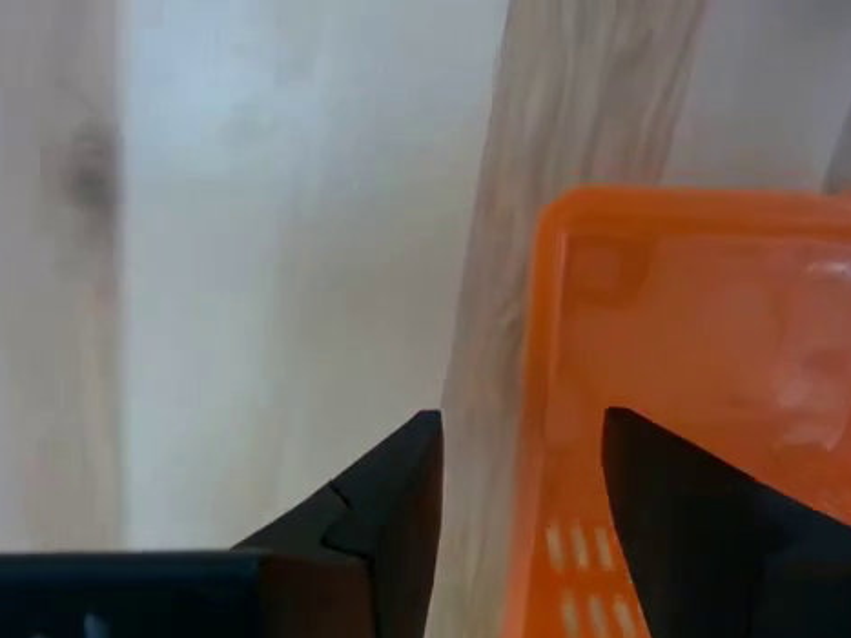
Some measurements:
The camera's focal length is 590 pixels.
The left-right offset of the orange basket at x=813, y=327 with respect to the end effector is 87 mm to the right.
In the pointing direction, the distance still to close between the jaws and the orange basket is 59 mm.
